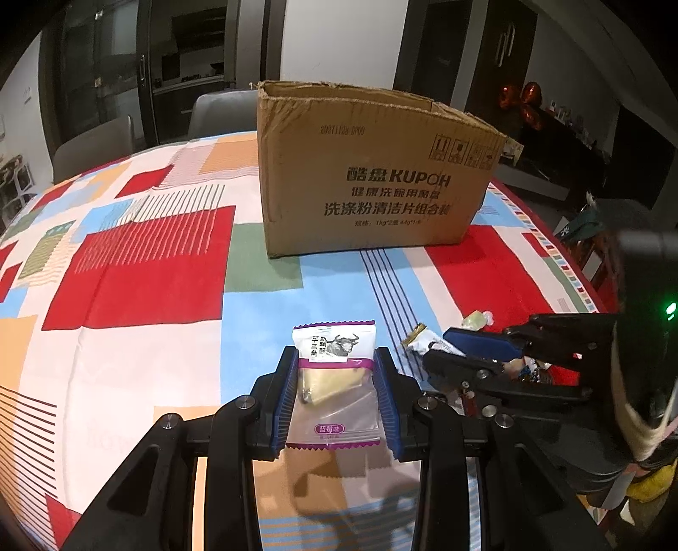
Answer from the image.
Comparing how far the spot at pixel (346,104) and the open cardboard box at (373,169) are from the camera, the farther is the open cardboard box at (373,169).
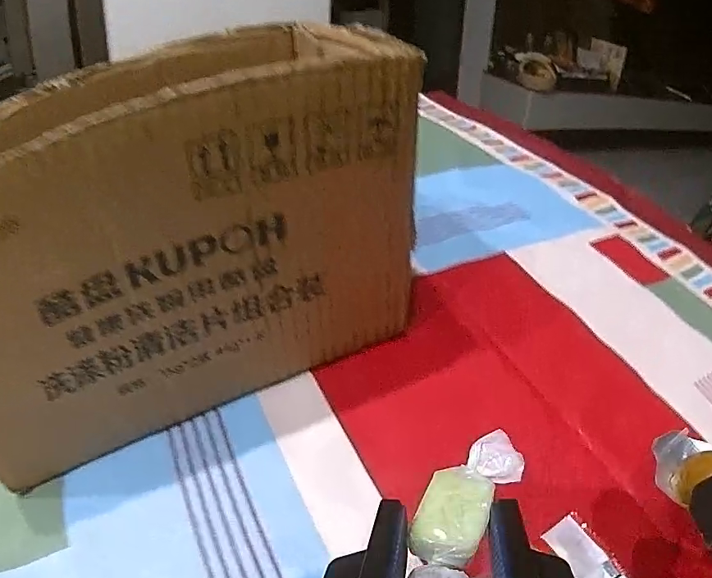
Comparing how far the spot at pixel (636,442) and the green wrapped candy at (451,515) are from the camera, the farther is the spot at pixel (636,442).
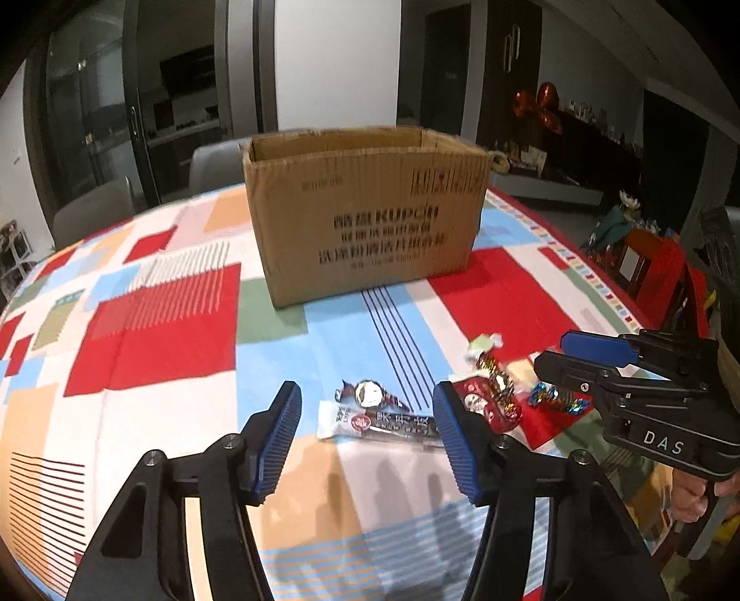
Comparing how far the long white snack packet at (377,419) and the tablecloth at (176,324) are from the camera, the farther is the tablecloth.
